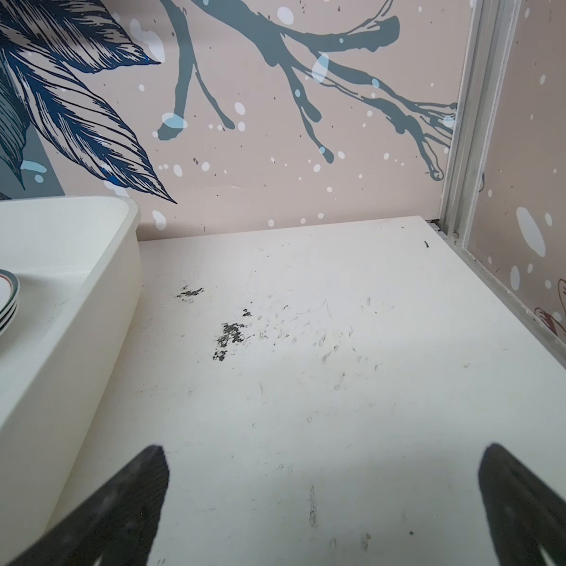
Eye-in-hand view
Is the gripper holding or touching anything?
No, the gripper's jaws are open and there is nothing between them.
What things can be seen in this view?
There is a white tray-like container with part of some stacked dishes in it, a scuffed white surface, patterned wall panels, a metal corner strip and two dark gripper tips.
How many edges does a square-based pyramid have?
Eight edges
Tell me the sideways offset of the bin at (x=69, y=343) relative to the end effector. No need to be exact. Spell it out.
Fourteen centimetres left
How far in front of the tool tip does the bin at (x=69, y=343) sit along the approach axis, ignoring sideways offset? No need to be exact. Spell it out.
Nine centimetres
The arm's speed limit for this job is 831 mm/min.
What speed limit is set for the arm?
831 mm/min
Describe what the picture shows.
Two dark gripper tips reach over a worn white surface beside a white container, with pinkish panels decorated with leaves and branches behind.
